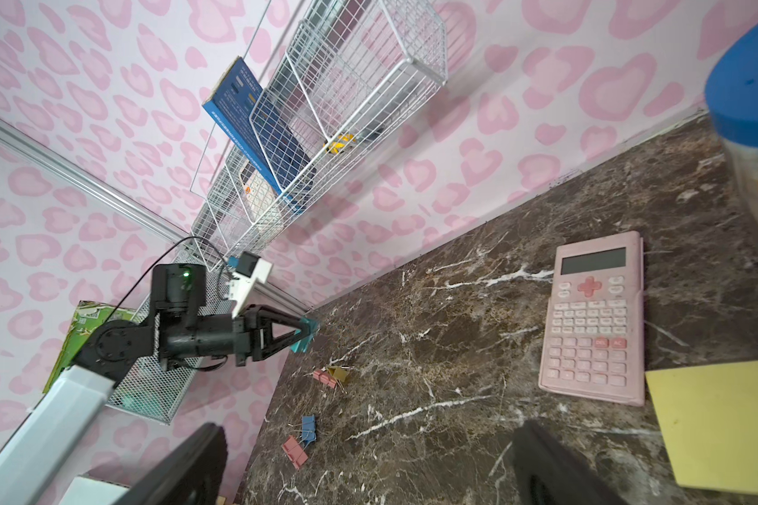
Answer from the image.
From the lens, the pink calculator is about 27.7 cm away.
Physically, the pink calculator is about 16.1 cm in length.
